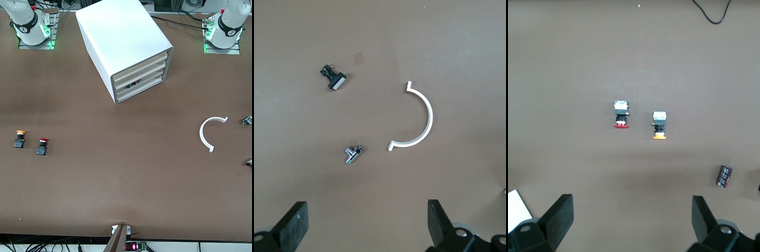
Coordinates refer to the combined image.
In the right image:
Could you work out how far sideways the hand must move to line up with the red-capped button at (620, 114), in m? 0.064 meters to the left
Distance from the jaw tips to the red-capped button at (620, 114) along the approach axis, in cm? 43.3 centimeters
